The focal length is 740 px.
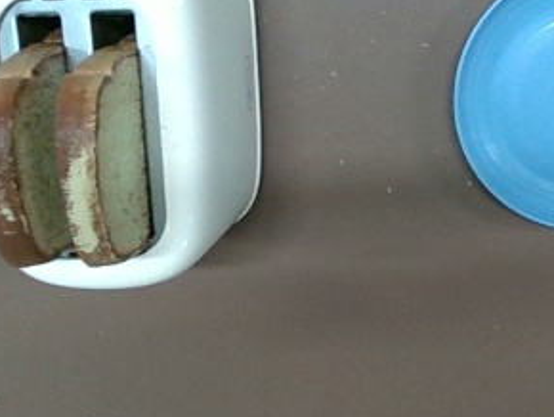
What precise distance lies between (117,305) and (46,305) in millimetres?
59

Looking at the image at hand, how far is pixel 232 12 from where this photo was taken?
0.485 meters

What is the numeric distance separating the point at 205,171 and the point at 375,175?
18.0 centimetres

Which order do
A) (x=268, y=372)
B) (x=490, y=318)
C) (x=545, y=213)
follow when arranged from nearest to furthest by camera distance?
(x=545, y=213) → (x=490, y=318) → (x=268, y=372)

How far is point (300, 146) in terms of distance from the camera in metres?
0.580

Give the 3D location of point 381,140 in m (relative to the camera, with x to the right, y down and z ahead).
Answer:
(0.081, -0.053, 0.567)

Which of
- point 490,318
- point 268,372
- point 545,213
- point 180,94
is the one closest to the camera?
point 180,94

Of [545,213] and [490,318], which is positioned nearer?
[545,213]

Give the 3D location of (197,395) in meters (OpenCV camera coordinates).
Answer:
(-0.064, 0.155, 0.651)

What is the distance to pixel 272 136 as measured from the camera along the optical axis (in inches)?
22.90

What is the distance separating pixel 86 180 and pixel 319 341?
12.24 inches

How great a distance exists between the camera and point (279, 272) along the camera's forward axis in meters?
0.610

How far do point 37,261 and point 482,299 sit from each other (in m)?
0.343

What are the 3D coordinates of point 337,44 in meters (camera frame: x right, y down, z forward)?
(0.046, -0.124, 0.555)

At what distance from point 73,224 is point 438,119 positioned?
0.295 meters

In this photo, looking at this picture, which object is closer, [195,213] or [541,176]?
[195,213]

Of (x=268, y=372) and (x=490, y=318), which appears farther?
(x=268, y=372)

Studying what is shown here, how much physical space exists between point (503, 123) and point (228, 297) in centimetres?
26.2

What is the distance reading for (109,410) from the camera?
26.32 inches

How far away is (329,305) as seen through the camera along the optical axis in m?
0.610

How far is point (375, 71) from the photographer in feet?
1.820

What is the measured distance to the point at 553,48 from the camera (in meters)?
0.520

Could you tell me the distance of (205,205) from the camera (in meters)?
0.445
